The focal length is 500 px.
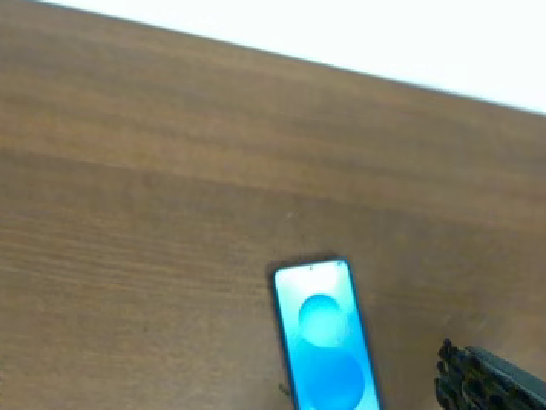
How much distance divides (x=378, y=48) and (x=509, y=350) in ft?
1.076

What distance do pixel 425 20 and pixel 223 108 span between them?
201 millimetres

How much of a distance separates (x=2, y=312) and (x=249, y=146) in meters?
0.257

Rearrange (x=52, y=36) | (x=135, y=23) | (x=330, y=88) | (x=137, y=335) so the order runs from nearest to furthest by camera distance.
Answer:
(x=137, y=335) < (x=52, y=36) < (x=135, y=23) < (x=330, y=88)

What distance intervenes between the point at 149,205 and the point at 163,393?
15.7 cm

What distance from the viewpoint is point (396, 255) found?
1.648 ft

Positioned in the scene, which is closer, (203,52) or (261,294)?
(261,294)

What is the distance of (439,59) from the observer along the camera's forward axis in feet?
1.703

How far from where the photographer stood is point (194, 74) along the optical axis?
47.5 centimetres

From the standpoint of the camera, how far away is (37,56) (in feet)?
1.398

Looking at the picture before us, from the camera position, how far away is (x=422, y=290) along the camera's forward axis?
0.503m

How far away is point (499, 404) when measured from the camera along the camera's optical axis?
0.284 ft

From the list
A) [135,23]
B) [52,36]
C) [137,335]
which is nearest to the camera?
[137,335]

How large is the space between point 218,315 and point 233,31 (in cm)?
27.1

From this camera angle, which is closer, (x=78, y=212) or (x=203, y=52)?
(x=78, y=212)

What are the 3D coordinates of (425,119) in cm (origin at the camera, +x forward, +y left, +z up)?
(55.8, -16.4, 9.4)

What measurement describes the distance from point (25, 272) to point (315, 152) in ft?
0.941

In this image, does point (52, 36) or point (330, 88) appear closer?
point (52, 36)

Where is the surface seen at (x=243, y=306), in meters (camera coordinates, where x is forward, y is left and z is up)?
(0.437, 0.027, -0.088)

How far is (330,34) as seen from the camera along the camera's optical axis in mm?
483

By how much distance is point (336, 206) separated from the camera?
1.618ft

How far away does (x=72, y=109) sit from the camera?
1.398 feet

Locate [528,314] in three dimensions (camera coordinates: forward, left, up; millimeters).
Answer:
(539, -260, -111)
